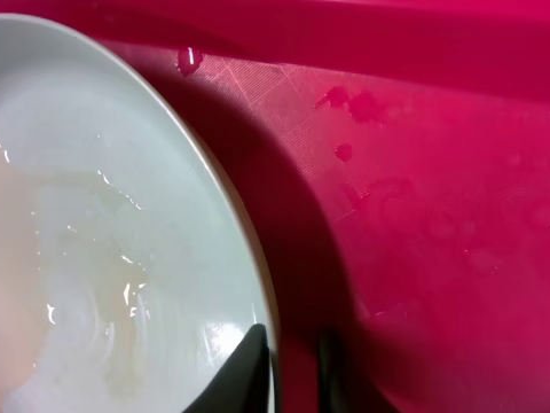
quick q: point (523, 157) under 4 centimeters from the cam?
No

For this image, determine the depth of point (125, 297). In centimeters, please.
12.0 centimeters

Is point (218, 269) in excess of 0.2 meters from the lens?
No

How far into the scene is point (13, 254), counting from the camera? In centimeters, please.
14.2 centimeters

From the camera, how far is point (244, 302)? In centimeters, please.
10.1 centimeters

